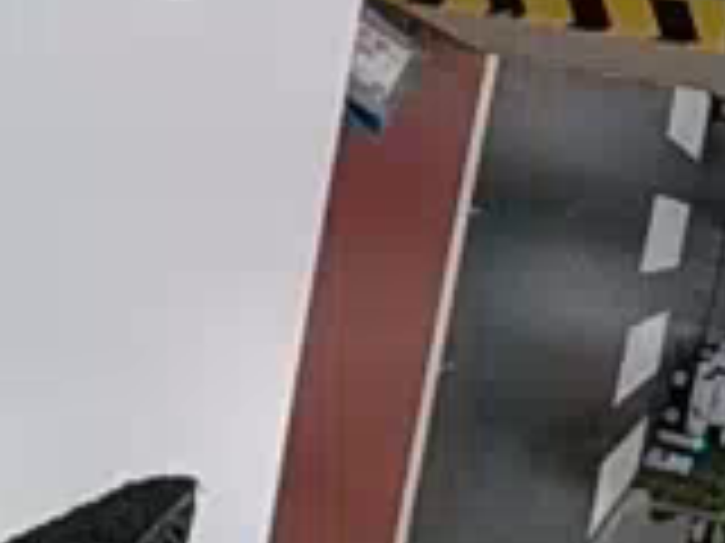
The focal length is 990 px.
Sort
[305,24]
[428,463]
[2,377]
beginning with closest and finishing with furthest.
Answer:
1. [2,377]
2. [305,24]
3. [428,463]

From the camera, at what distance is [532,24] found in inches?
83.15

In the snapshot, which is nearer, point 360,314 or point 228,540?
point 228,540

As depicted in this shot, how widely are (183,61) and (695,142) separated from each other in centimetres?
736.7

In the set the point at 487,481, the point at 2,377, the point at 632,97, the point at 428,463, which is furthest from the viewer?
the point at 632,97

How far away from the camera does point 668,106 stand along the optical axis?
600.1cm

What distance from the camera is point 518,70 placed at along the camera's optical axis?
3250mm

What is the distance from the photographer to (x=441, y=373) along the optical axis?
10.565ft

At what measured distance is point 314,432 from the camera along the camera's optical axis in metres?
2.514

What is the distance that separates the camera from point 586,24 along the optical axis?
1.996 m

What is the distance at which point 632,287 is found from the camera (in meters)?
6.034

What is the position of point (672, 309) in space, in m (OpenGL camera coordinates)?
(2.606, -0.334, -7.987)

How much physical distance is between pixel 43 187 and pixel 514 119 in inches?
121.82

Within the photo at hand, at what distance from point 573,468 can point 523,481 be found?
1.069 m

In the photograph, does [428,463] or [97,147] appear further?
[428,463]

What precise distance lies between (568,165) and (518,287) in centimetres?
65.6

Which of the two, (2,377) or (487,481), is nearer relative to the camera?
(2,377)

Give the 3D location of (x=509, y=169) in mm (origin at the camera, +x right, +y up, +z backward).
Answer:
(518, 357, -3409)

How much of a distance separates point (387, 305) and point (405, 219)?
0.785ft

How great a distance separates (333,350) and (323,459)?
0.298m

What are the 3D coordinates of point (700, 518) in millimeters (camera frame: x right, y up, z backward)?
(3117, -2315, -8781)

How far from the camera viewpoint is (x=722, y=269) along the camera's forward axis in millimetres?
11128

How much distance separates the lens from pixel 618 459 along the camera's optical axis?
693.8cm
